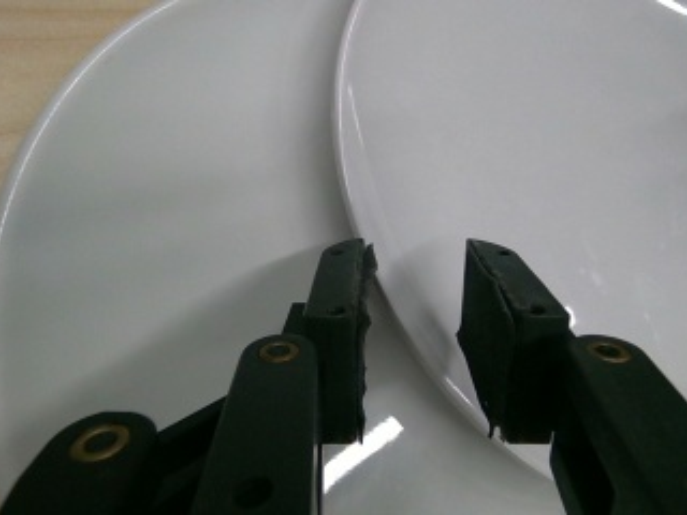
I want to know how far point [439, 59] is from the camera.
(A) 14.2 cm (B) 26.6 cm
(A)
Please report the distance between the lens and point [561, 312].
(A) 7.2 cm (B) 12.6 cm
(A)
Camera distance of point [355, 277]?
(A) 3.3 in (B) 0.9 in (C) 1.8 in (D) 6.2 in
(A)
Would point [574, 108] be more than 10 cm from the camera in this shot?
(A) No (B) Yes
(B)
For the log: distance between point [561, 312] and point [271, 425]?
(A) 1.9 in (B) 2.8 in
(A)
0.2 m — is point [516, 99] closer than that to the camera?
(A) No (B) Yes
(B)
